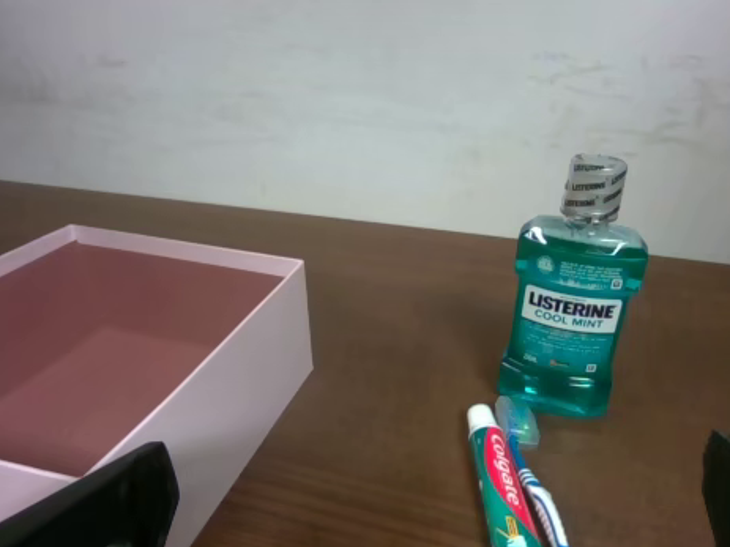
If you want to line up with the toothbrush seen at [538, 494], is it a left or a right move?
right
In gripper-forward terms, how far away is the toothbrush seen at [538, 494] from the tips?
13.5 centimeters
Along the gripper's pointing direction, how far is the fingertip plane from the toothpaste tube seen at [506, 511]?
12.1 centimeters
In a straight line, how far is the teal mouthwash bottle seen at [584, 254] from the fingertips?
22.9 centimeters
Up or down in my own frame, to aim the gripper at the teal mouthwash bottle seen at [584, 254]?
down
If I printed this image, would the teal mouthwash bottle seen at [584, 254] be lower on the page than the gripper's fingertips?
no
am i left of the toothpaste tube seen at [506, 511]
yes
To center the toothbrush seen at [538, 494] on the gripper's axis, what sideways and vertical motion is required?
right by 6.4 centimeters and down by 15.1 centimeters
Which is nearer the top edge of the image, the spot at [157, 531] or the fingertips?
the fingertips
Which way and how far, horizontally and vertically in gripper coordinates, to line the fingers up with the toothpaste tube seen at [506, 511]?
right by 4.5 centimeters and down by 14.8 centimeters
